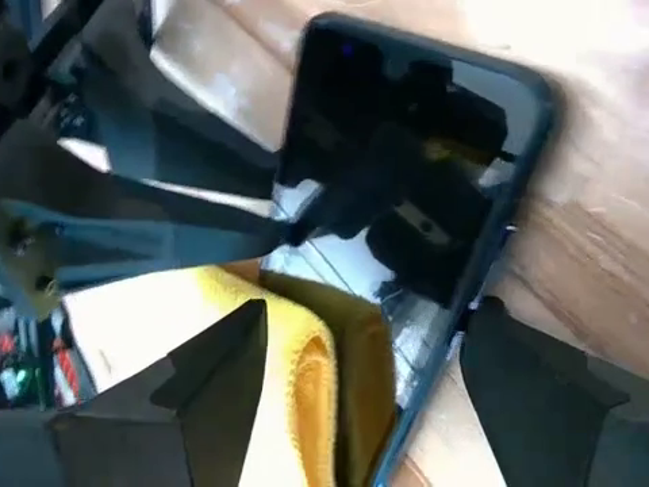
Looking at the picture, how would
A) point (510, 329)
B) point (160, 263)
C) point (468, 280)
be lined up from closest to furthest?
point (510, 329) < point (468, 280) < point (160, 263)

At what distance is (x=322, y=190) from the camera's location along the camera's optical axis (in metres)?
0.136

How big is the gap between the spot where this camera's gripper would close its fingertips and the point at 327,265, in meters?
0.032

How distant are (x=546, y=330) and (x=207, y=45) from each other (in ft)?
0.532

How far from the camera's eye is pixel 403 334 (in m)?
0.122

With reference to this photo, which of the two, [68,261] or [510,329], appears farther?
[68,261]

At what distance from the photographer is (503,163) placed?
0.095 meters

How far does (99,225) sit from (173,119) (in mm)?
46

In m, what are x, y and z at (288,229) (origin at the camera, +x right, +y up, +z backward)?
(-0.012, 0.005, -0.147)

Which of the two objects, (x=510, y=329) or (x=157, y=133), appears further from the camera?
(x=157, y=133)

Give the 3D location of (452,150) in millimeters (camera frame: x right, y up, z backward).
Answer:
(30, 22, -104)

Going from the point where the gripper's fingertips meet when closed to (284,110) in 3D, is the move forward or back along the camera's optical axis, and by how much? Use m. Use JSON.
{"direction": "forward", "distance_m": 0.044}

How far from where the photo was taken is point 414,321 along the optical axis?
0.390 ft

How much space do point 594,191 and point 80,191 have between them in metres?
0.124

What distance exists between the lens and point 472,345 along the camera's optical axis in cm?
9.7

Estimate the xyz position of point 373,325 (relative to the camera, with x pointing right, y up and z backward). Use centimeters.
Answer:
(1.4, -2.3, -12.4)

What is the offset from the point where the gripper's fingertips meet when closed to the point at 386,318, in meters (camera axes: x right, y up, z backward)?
(0.007, -0.002, -0.015)

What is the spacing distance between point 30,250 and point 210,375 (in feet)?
0.264

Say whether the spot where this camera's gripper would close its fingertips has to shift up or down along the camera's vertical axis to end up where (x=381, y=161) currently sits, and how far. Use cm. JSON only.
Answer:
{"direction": "up", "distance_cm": 4.1}

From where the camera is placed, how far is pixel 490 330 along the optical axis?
0.089 m

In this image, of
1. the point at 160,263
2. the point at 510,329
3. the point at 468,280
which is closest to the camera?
the point at 510,329

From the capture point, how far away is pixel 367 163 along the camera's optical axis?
0.403 feet

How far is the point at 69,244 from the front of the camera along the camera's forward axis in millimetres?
123

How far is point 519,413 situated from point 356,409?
60mm

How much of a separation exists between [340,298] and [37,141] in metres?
0.093

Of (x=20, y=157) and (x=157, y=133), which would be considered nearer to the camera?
(x=20, y=157)

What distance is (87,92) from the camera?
0.141m
